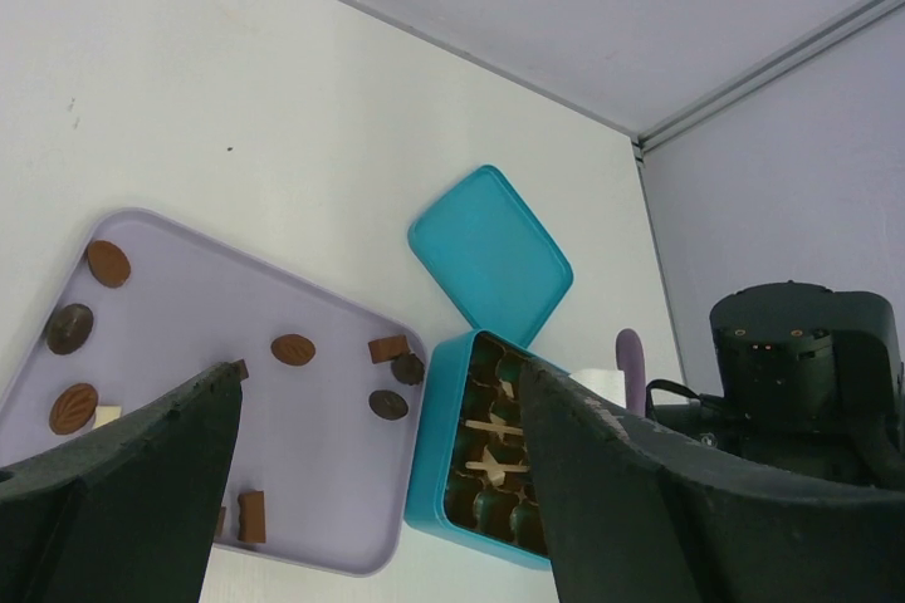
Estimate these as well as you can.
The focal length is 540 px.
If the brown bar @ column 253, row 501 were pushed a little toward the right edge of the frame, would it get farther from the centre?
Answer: no
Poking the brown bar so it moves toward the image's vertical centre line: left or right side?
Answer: left
